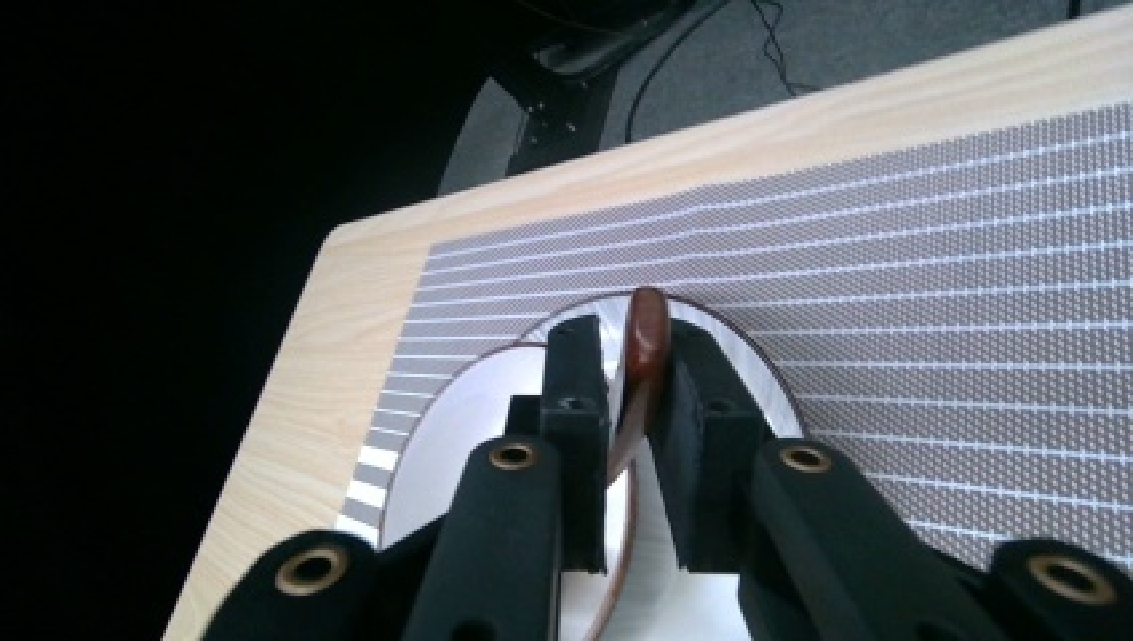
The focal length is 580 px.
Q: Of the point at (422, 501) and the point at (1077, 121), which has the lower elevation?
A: point at (1077, 121)
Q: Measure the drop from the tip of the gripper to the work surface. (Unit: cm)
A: 12.7
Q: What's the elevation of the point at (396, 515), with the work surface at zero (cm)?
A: 7.4
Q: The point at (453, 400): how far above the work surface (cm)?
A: 7.4
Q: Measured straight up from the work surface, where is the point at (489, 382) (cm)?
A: 7.1
